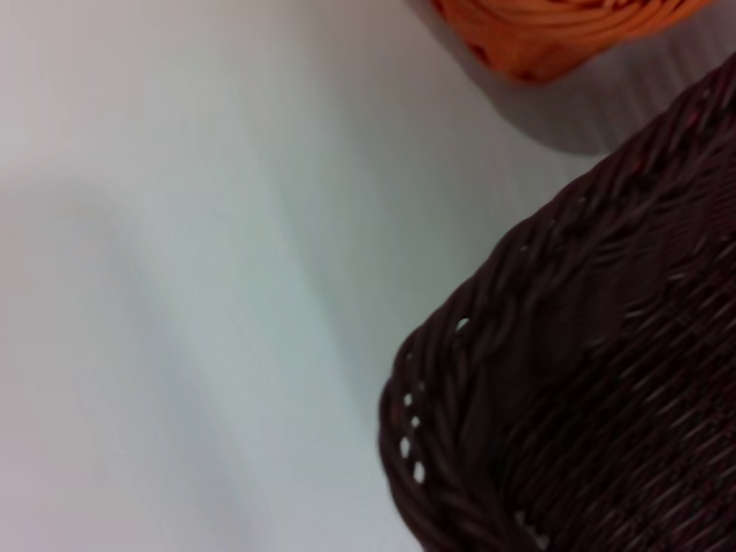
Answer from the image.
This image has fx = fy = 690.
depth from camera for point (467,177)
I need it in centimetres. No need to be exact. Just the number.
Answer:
27
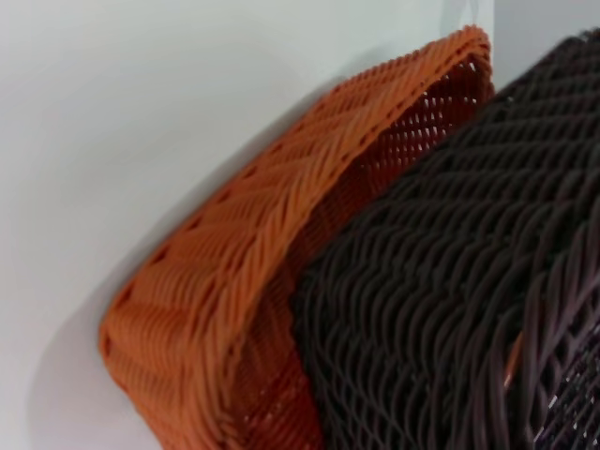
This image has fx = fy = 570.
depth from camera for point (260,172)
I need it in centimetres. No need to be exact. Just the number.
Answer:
28
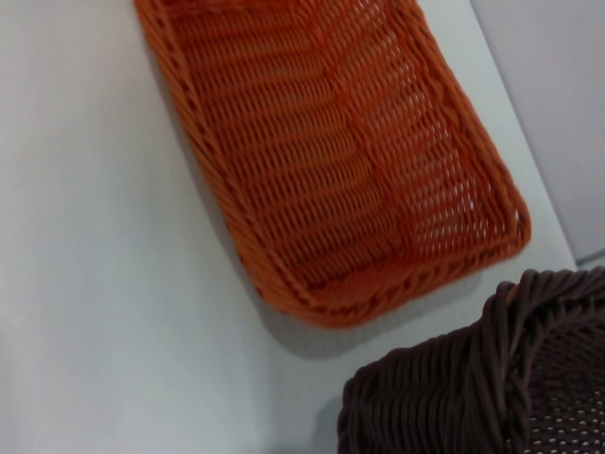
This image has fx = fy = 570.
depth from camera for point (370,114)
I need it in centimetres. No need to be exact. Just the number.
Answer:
46
